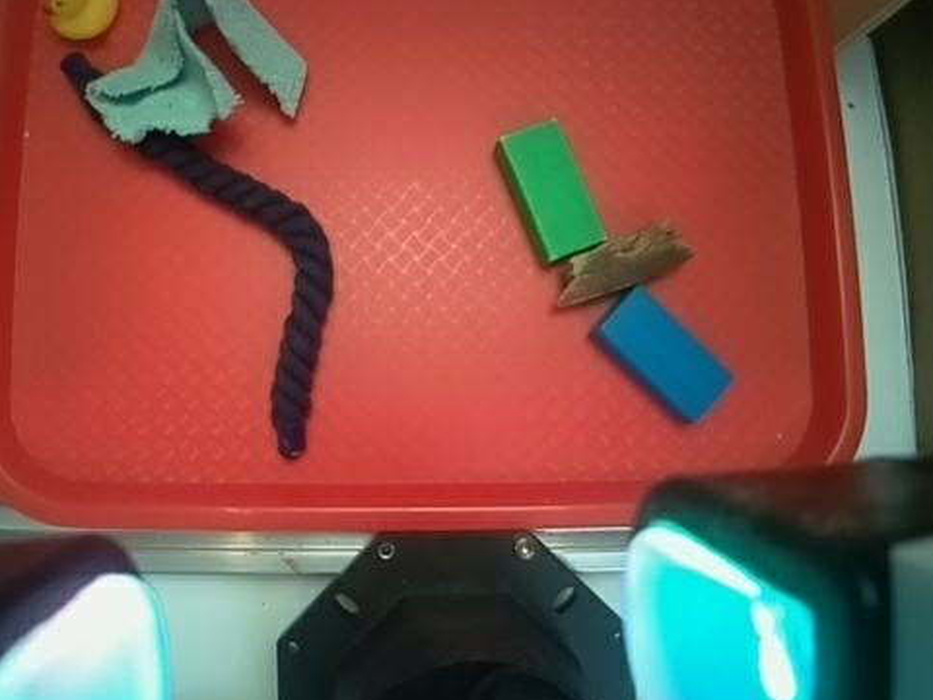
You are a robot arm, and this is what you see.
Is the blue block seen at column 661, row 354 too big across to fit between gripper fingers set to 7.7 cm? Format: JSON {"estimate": false}
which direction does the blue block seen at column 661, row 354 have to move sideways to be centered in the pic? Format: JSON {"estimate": "left"}
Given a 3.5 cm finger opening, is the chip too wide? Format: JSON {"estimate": false}
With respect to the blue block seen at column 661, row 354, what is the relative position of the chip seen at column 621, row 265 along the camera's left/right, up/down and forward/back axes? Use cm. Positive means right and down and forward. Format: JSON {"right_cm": -1.8, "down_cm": -4.0, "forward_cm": 0.0}
